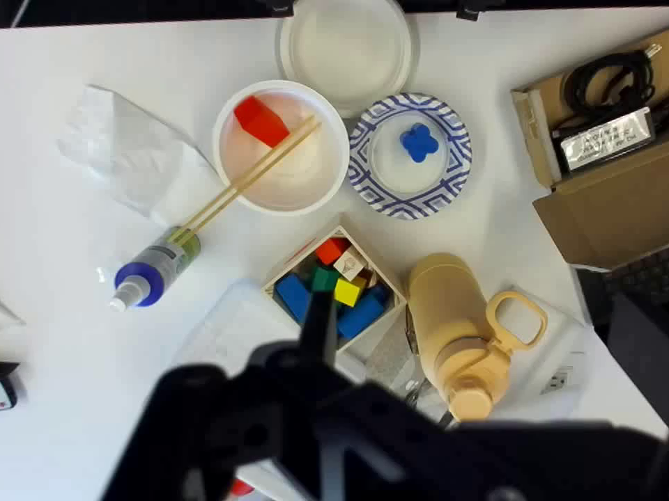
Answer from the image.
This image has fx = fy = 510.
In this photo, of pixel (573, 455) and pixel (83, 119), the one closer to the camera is pixel (573, 455).
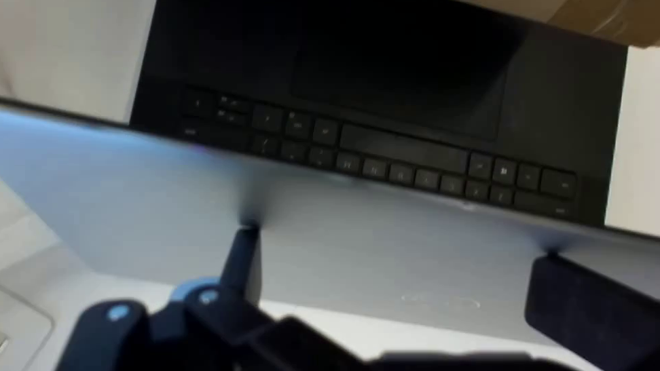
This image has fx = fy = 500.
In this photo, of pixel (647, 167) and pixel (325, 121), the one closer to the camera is pixel (325, 121).
